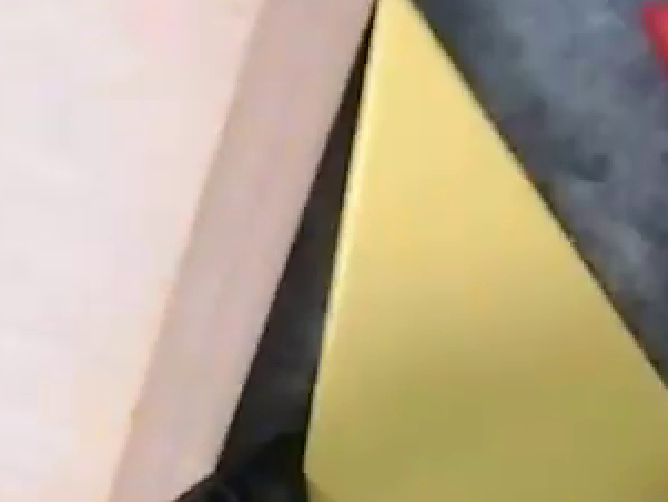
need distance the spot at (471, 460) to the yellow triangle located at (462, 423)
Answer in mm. approx. 5 mm
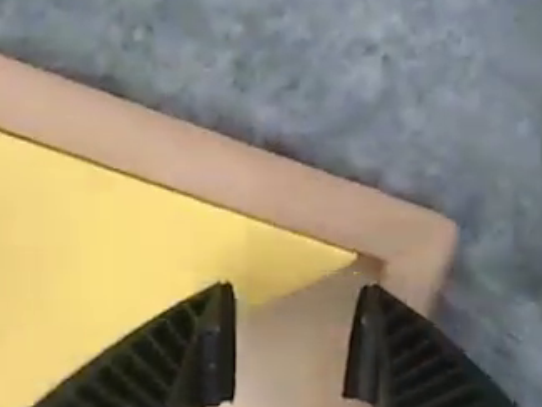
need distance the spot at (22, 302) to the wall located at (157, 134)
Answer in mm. approx. 38 mm
